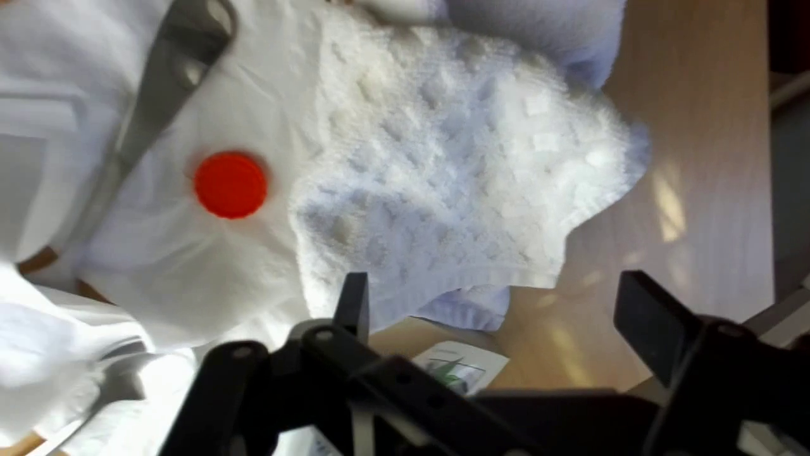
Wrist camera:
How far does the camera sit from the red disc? 9 inches.
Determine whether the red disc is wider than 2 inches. No.
